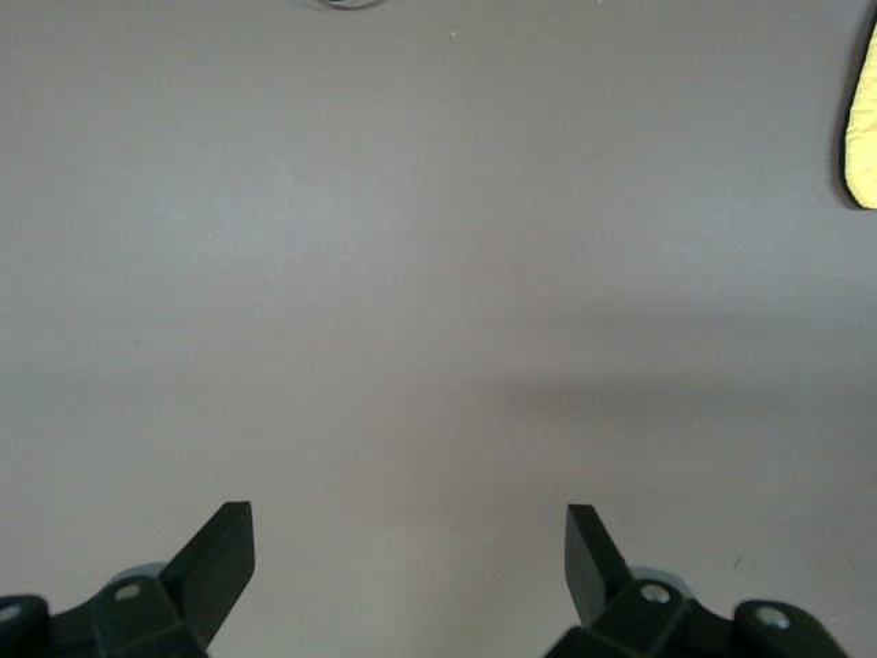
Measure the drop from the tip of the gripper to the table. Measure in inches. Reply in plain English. The drop is 17.4 inches.
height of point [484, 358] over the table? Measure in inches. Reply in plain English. Its height is 0.0 inches.
